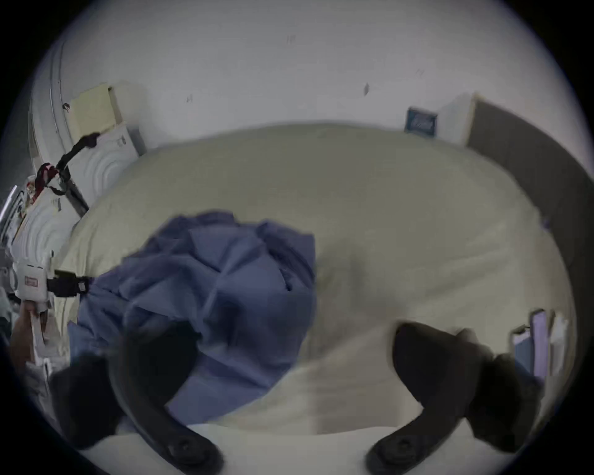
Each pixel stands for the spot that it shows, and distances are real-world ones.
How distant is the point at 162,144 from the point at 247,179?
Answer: Around 1225 mm.
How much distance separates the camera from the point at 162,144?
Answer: Its depth is about 934 mm.
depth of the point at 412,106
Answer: About 572 mm.
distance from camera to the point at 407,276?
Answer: Roughly 173 mm.
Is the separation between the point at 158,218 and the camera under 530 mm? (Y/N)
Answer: Y.
